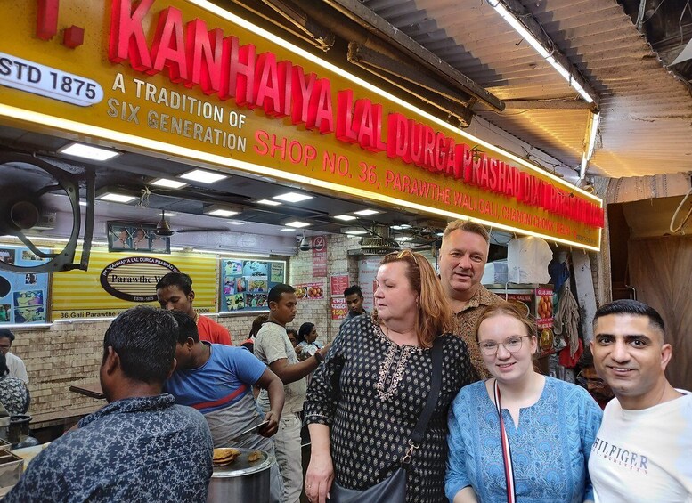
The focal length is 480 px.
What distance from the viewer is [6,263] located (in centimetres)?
266

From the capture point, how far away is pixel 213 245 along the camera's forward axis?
29.4 feet

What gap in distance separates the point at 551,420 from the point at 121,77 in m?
2.60

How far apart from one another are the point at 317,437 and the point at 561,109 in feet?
15.3

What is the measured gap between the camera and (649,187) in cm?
705

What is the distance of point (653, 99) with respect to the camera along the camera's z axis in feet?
16.7

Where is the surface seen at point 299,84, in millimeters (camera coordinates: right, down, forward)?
(-317, -1145, 3283)

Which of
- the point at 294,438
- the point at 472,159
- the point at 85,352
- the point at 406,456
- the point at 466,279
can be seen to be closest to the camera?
the point at 406,456

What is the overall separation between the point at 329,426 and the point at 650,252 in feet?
25.3

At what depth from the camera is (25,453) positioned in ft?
9.18

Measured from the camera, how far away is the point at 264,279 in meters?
10.0

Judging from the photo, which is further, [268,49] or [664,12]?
[664,12]

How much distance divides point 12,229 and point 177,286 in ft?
4.38

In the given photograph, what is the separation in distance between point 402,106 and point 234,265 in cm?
607

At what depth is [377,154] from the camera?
156 inches

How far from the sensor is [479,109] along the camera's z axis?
5.65 metres

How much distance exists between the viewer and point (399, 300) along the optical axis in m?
2.24

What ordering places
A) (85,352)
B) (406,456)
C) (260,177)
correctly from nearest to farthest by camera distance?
1. (406,456)
2. (260,177)
3. (85,352)

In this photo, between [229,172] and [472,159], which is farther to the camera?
[472,159]

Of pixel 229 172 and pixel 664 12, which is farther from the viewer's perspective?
pixel 664 12

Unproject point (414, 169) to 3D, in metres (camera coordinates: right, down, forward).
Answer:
(0.62, -0.74, 4.35)

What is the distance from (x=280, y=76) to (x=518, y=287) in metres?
4.37

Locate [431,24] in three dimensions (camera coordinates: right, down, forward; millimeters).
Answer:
(691, -1834, 3879)
